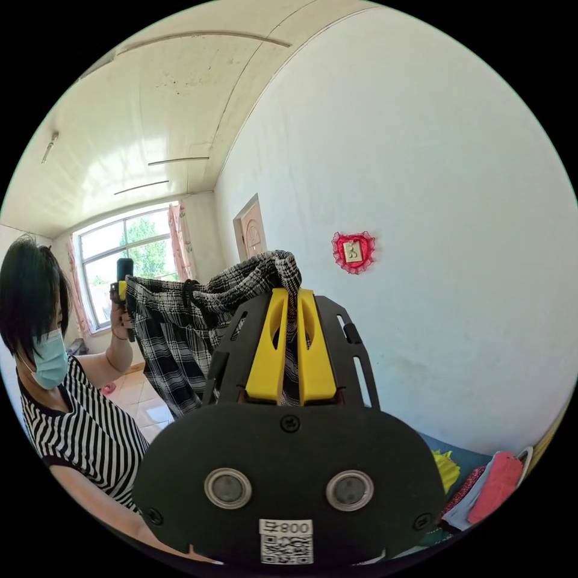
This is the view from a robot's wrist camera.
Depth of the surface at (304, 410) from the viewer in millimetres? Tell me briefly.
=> 49 millimetres or so.
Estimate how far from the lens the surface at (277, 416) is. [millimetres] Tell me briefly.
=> About 47 millimetres.
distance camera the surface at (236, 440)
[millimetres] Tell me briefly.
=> 40 millimetres, roughly.
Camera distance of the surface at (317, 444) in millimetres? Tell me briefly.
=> 40 millimetres or so.
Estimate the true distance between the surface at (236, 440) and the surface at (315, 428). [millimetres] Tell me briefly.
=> About 25 millimetres apart.
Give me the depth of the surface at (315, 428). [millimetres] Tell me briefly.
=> 44 millimetres from the camera.
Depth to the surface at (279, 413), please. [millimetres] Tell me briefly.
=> Roughly 48 millimetres.
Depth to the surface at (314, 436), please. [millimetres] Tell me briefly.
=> 42 millimetres or so.
